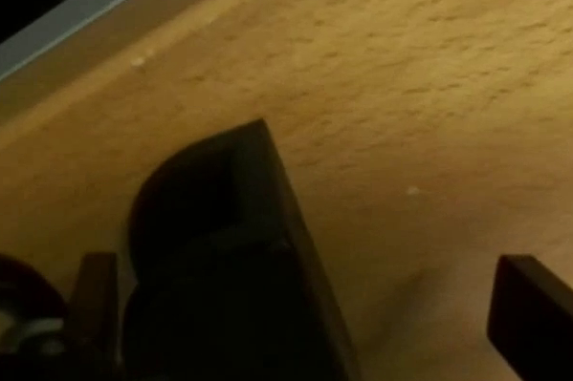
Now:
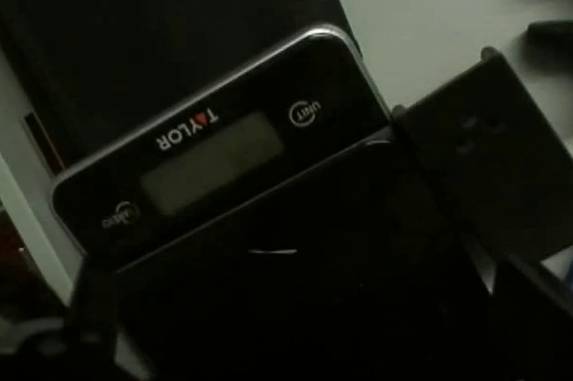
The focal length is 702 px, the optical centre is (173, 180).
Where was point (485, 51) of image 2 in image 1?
out of view
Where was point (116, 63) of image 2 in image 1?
out of view
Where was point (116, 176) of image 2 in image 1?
out of view
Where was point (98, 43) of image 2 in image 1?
out of view
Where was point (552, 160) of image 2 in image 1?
out of view
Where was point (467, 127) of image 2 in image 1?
out of view
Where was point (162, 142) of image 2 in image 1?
out of view
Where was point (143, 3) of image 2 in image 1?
out of view
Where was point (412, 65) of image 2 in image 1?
out of view
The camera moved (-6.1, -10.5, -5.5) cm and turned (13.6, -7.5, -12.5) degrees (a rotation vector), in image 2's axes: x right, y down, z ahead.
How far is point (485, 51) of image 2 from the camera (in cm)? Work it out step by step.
Match in image 1: out of view, so can't triangulate
Depth by eye: about 27.2 cm
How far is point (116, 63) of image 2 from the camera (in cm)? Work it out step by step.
Match in image 1: out of view, so can't triangulate
Depth by eye: about 29.8 cm
